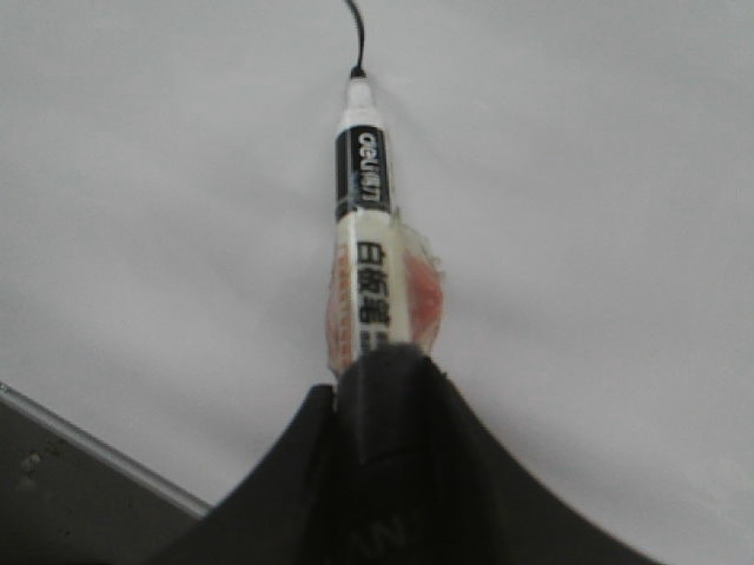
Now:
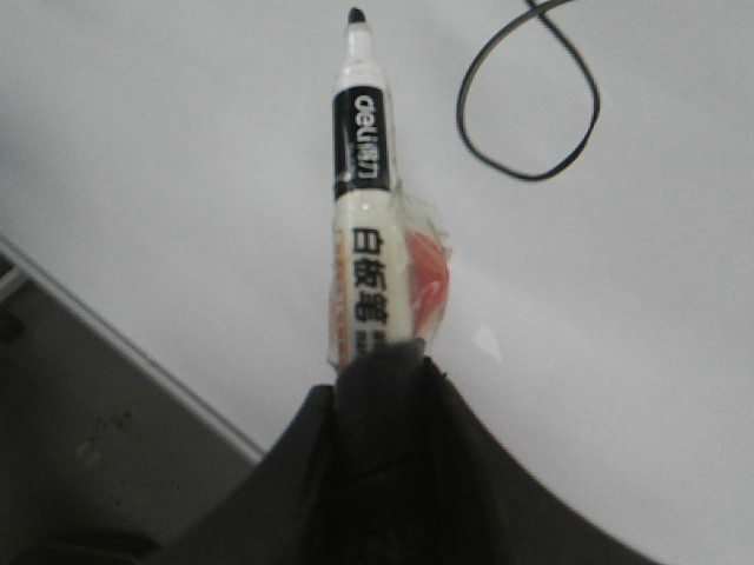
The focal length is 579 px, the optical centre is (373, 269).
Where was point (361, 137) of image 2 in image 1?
moved
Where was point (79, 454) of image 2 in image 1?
[18, 491]
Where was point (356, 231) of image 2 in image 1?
moved
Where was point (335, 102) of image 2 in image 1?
moved
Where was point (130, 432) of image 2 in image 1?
[69, 459]
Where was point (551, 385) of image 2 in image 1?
hidden
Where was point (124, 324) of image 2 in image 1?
out of view
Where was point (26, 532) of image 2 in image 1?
out of view
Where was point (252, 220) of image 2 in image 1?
[63, 220]
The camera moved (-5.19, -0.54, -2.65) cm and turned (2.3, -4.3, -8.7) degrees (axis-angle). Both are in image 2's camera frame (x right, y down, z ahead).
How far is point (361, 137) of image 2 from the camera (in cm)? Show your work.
In image 1: it moved, so can't triangulate
Depth ≈ 13.2 cm
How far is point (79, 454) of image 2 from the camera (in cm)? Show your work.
In image 1: (18, 491)
Lens distortion: small
Without the rotation = (18, 491) rotated by (-2.3, 4.3, 8.7) degrees = (41, 456)
Disparity in x = 41 − 79 = -38 px
Pixels from centre = 41 − 373 = -332 px
Depth = (focal length × move right − pixels from centre × move ahead) ÷ disparity = (579 × (-5.19) − (-332) × (-2.65)) ÷ (-38) = (-3005.01 − 879.8) ÷ (-38) = -3884.81 ÷ (-38) = 102.2 cm
